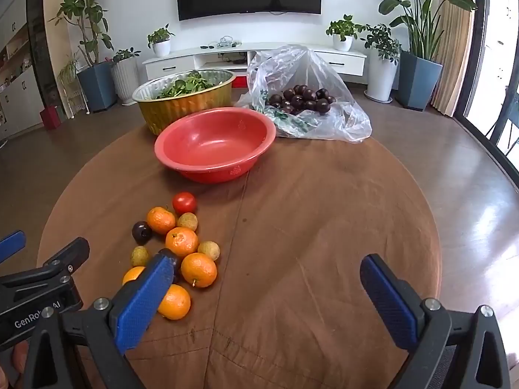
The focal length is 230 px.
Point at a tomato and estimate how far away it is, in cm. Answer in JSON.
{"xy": [183, 202], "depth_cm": 28.1}
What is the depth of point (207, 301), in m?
0.209
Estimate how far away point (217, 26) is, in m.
1.720
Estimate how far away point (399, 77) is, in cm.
175.1
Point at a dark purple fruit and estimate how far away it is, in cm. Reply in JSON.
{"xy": [142, 232], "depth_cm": 25.4}
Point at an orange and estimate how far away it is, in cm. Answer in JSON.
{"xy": [198, 269], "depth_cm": 20.5}
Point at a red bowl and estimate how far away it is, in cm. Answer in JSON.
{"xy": [216, 145], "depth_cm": 41.2}
